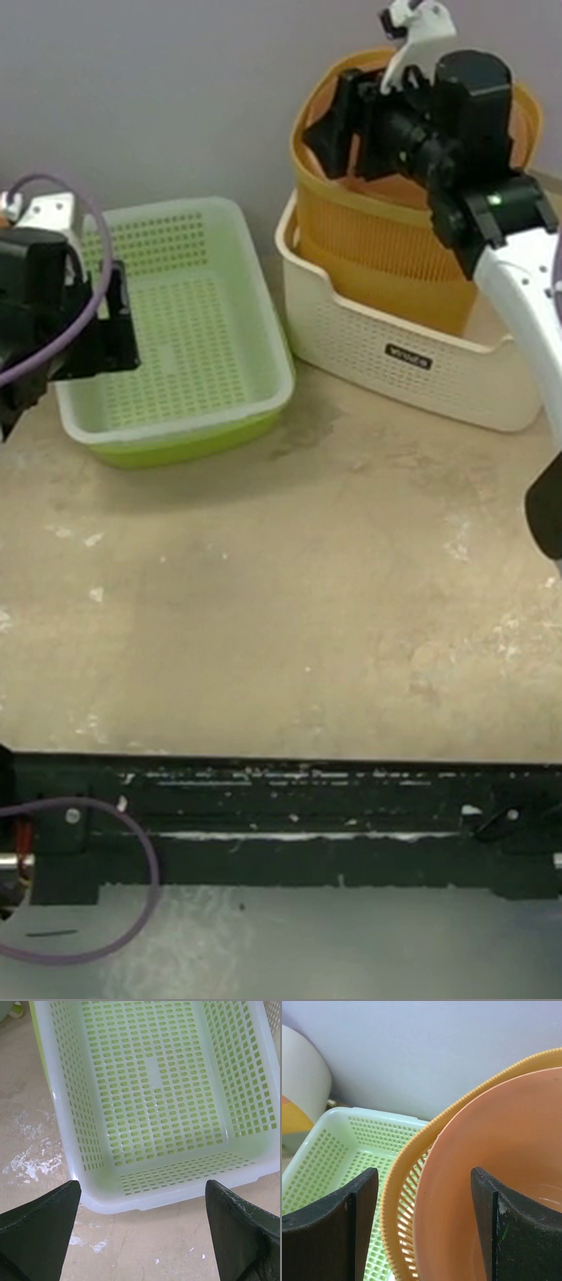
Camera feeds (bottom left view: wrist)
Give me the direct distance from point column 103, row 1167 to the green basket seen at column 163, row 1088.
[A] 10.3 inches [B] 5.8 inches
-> B
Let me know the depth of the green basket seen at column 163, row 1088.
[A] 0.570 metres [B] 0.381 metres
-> B
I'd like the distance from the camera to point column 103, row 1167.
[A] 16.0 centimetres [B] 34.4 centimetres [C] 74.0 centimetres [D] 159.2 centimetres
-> B
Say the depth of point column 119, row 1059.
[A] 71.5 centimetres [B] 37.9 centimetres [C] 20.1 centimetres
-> B
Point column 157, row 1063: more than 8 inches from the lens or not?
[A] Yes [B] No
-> A
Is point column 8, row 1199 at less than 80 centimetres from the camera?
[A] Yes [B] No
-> A
